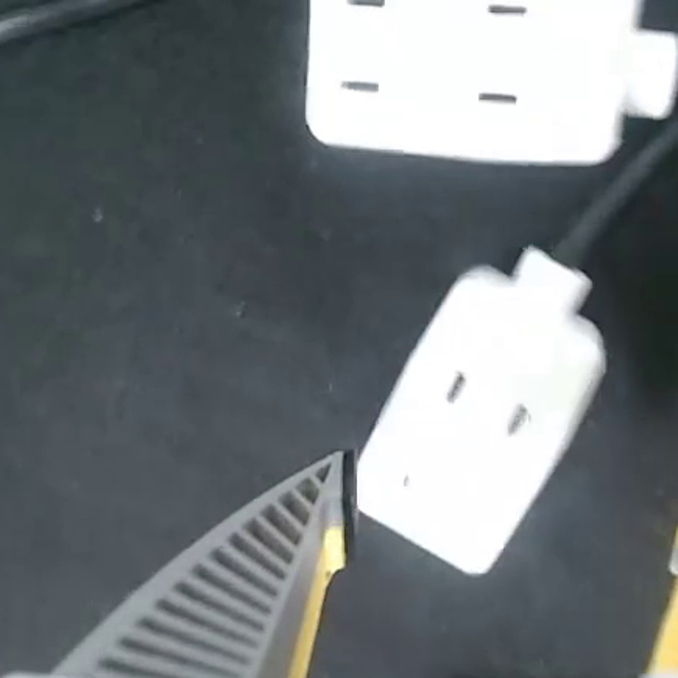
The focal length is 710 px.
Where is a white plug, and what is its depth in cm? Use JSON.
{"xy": [485, 409], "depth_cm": 12.7}
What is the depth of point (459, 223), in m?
0.133
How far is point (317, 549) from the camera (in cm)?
10.8
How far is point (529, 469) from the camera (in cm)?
12.7
